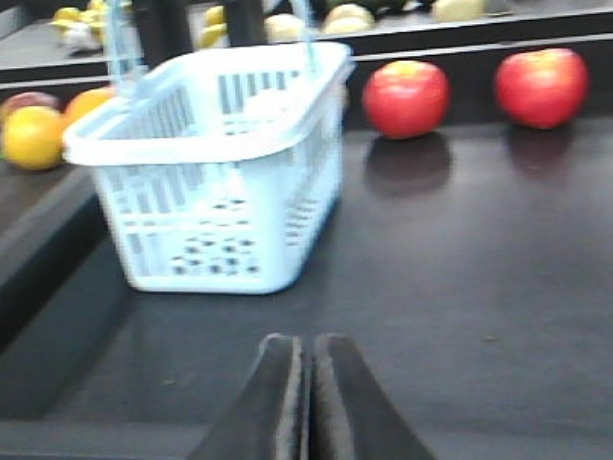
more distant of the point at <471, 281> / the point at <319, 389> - The point at <471, 281>
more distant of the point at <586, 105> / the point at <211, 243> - The point at <586, 105>
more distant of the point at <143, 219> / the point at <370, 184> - The point at <370, 184>
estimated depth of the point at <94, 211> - 71.6 cm
